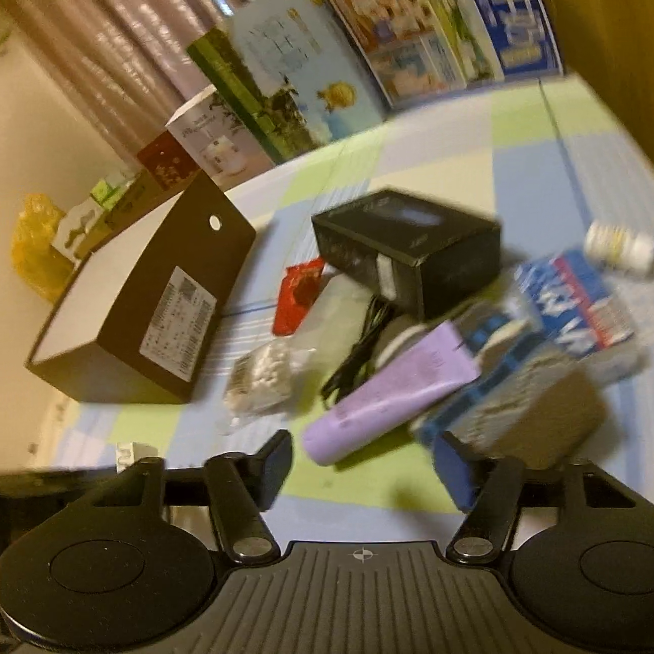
Input: If this photo were turned upside down, would the lilac tube at [437, 366] show up to the left or right of the red packet at [300, 287]?
Output: left
Input: In image pixel coordinates, with x growing rightward, does the red packet at [300, 287] have a smaller x value than the lilac tube at [437, 366]?
Output: yes
Input: If someone denied that the red packet at [300, 287] is farther from the camera than the lilac tube at [437, 366], would they be wrong or right?
Output: wrong
